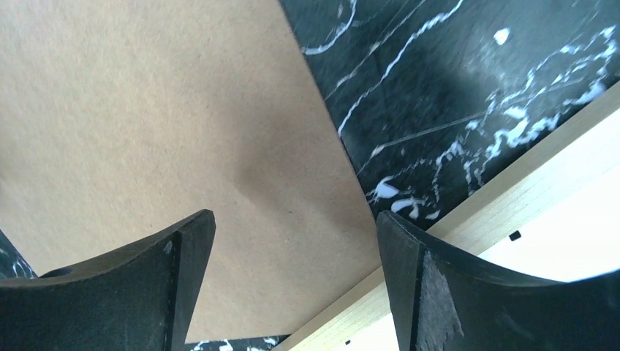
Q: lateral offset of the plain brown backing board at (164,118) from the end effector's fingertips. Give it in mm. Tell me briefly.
68 millimetres to the left, more or less.
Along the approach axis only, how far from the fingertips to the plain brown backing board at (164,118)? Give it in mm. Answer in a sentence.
The plain brown backing board at (164,118) is 50 millimetres ahead.
